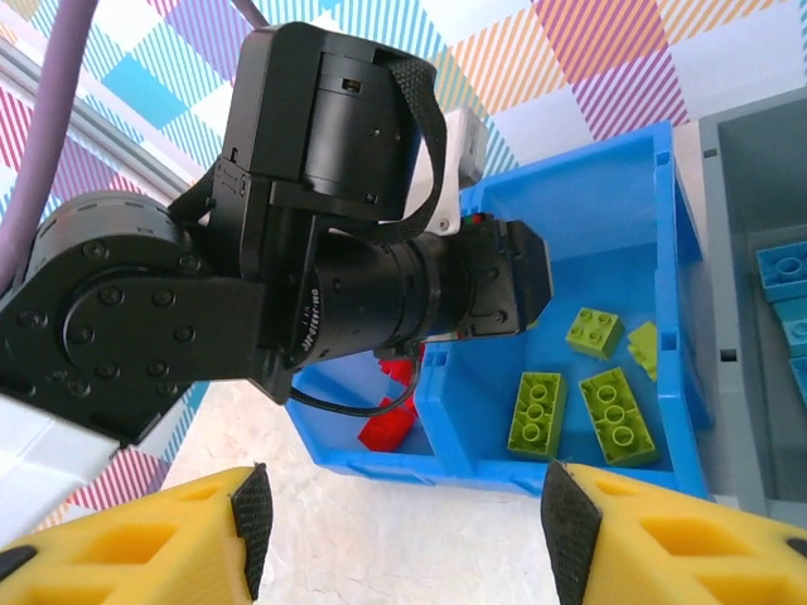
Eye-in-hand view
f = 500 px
If you covered the half of the photo that does show the lime green rectangular plastic brick located at (623, 435), which half would stay visible, left or right?
Answer:
left
Should a centred tool travel away from or towards the right side of the frame to grab the lime green rectangular plastic brick located at (623, 435)?
Answer:
towards
